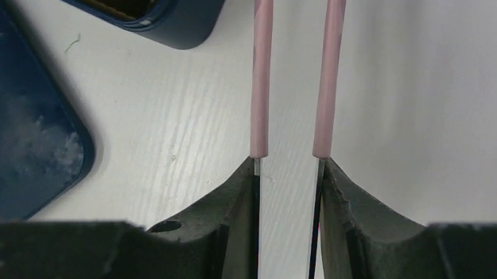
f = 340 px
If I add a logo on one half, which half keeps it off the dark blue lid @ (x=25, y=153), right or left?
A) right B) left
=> A
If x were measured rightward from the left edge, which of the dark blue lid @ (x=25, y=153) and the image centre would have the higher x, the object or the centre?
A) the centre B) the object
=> A
